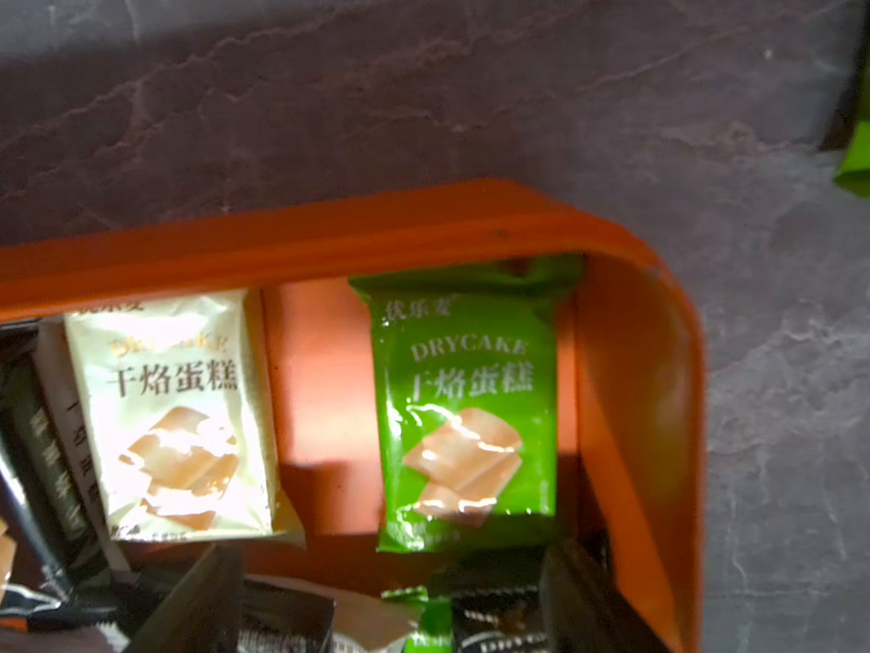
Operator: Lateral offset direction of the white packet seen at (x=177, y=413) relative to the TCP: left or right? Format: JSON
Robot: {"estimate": "left"}
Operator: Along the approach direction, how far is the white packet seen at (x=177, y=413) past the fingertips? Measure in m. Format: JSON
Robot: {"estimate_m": 0.03}
